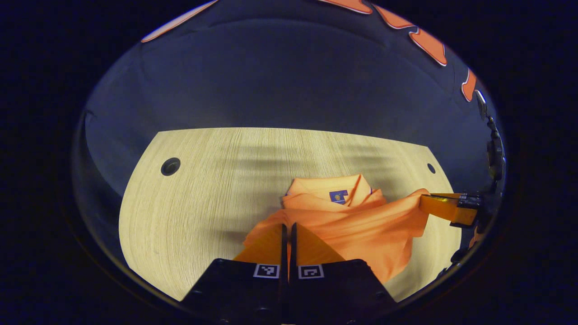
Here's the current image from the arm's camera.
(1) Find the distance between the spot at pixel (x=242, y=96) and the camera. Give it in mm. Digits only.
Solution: 282
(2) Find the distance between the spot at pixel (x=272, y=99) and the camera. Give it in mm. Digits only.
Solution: 301
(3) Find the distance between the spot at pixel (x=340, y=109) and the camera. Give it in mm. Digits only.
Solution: 334
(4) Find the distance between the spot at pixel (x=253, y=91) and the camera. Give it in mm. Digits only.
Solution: 274
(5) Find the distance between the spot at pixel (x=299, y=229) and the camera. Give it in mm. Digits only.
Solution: 134
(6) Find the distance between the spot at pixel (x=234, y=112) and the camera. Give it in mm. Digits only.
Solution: 319
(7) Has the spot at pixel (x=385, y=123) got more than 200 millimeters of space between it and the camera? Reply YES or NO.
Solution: YES.
